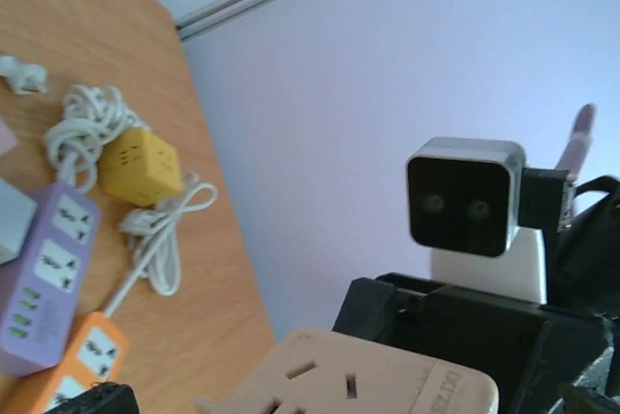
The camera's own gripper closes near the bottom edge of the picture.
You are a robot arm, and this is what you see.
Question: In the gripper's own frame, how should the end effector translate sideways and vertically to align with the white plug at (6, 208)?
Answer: Left by 24.8 cm, down by 4.0 cm.

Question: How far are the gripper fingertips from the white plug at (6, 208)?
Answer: 33.9 cm.

